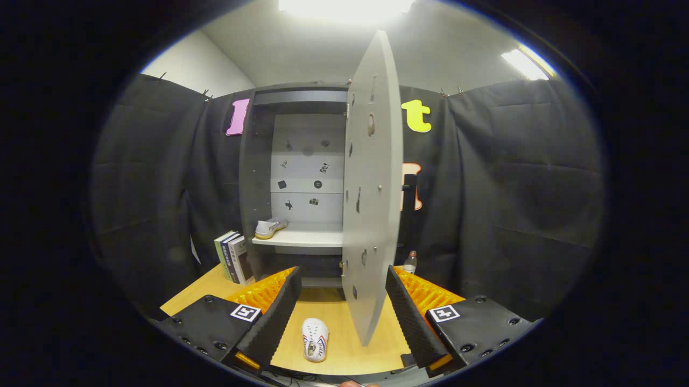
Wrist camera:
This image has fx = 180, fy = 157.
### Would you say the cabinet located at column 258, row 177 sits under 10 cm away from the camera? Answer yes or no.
no

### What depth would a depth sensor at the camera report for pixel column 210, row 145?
39.7 cm

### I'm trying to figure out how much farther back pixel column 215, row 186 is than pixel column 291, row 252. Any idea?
6.8 cm

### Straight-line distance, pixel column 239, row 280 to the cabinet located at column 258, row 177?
26.7 cm

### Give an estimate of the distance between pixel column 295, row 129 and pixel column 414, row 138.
30.3 cm

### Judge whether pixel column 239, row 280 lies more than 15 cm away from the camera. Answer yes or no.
yes

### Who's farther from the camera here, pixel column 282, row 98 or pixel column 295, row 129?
pixel column 295, row 129

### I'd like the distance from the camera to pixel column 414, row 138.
42.3 cm

